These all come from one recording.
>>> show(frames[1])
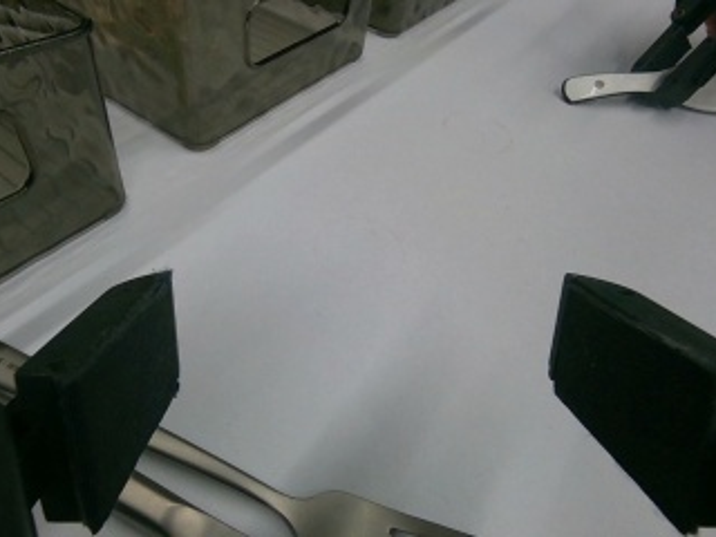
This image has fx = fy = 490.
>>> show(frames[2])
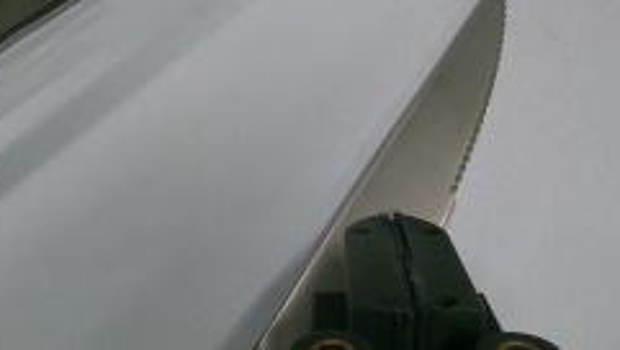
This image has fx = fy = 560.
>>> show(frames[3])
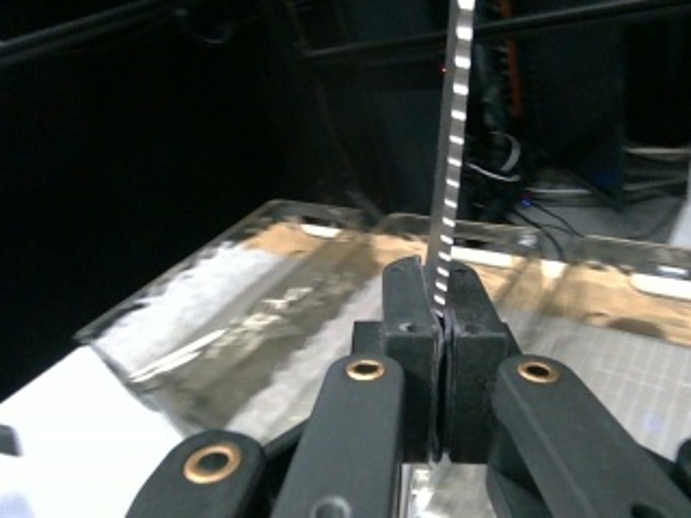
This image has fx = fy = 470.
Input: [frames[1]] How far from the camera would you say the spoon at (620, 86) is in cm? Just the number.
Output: 32.2
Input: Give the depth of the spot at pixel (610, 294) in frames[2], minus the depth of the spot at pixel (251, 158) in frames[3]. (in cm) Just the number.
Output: -117.6
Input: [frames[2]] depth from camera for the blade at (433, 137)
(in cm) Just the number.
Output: 13.4
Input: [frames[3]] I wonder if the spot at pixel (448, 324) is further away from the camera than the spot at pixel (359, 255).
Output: No
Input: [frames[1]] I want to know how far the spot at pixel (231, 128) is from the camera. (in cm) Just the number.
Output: 24.3
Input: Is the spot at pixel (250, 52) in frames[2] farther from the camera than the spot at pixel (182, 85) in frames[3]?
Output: No
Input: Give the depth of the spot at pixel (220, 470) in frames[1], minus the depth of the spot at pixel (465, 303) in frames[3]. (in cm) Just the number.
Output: 5.7
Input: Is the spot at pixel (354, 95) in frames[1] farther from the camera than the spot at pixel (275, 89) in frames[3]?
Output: No
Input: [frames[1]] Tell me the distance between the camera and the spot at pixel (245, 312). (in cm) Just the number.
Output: 18.1
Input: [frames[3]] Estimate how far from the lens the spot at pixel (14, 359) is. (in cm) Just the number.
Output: 93.5
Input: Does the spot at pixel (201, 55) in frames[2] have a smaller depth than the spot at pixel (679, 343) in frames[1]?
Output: No
